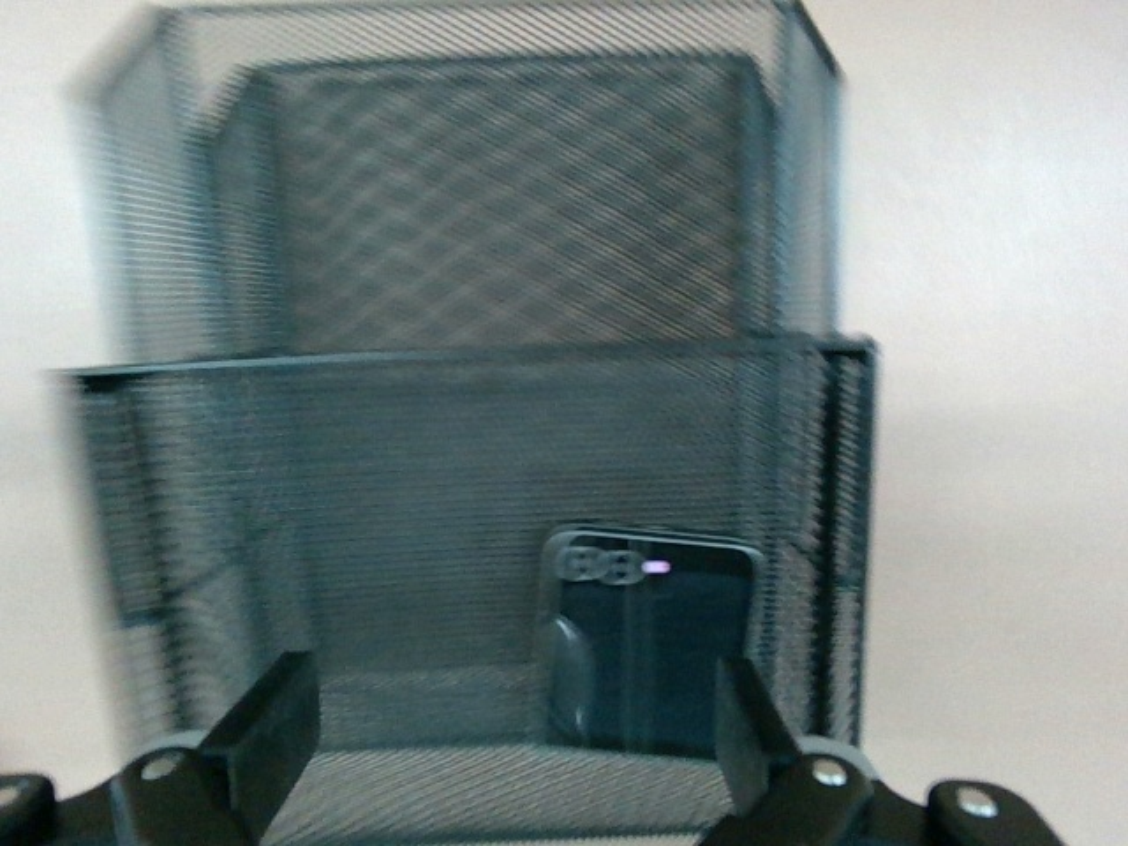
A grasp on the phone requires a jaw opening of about 6.6 cm.
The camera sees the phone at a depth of 23.1 cm.
